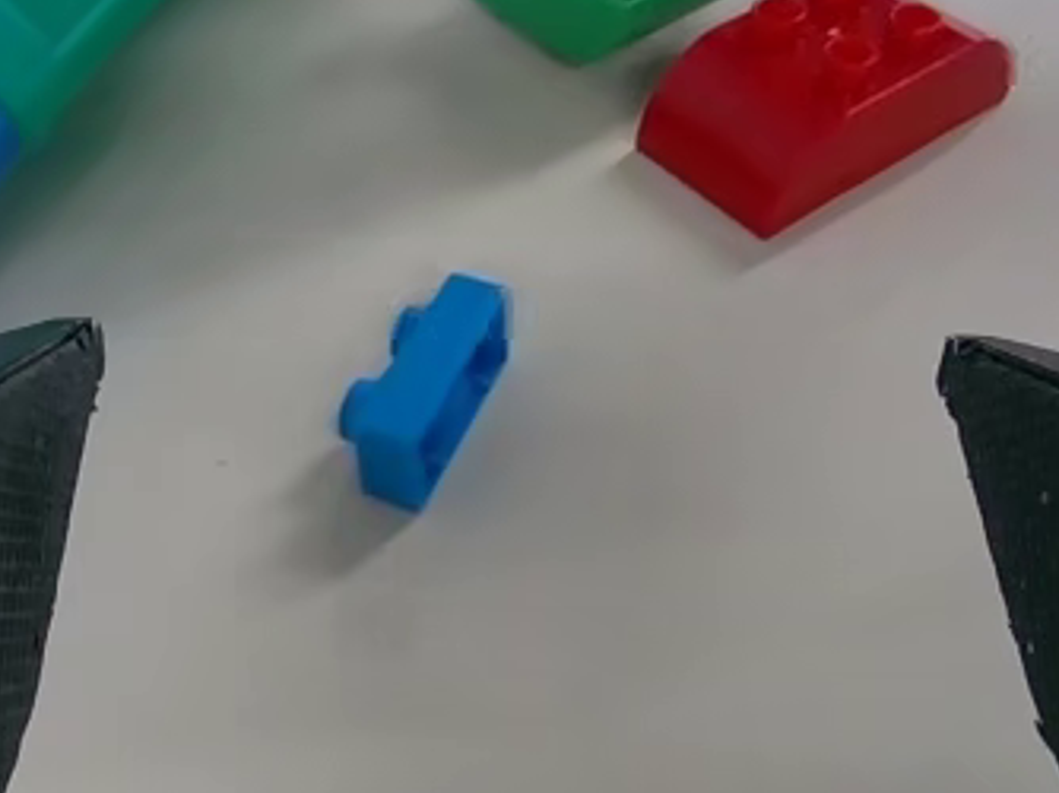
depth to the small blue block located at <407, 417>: 16.5 cm
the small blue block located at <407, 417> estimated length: 3.4 cm
